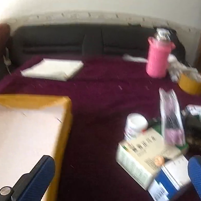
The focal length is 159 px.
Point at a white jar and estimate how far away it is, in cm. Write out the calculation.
Location: (135, 125)
Edges: (125, 125), (147, 128)
Apparent span = sqrt((147 - 125)^2 + (128 - 125)^2) = 22 px
Actual span ≈ 3.4 cm
Distance = focal length * actual span / apparent span = 159 * 3.4 / 22 = 24.6 cm
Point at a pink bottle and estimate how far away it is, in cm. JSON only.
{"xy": [157, 58], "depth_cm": 53.6}
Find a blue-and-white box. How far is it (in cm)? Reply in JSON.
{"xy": [171, 180], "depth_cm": 15.8}
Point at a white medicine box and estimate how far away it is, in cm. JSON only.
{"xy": [142, 157], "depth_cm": 19.3}
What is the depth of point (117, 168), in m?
0.22
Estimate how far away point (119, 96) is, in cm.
39.2
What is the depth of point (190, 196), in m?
0.19
